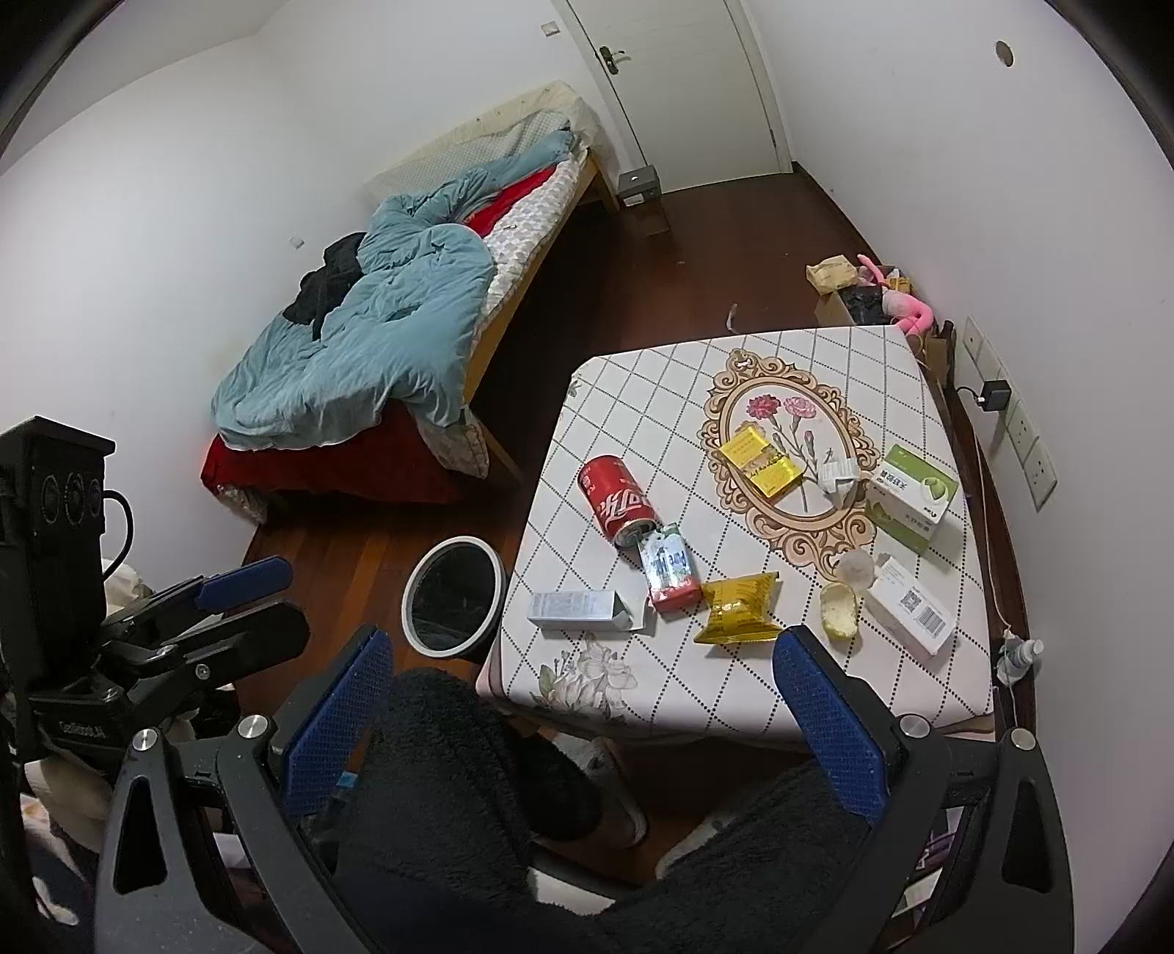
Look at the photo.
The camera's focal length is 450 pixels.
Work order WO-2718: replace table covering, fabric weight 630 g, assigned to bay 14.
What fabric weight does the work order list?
630 g
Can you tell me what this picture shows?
A bedroom seen from above a table with a patterned cloth, holding a red can, small boxes and yellow packets, with gripper jaws in front and an unmade bed behind.
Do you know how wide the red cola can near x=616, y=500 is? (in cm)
5.8
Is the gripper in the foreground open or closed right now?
The gripper is open.
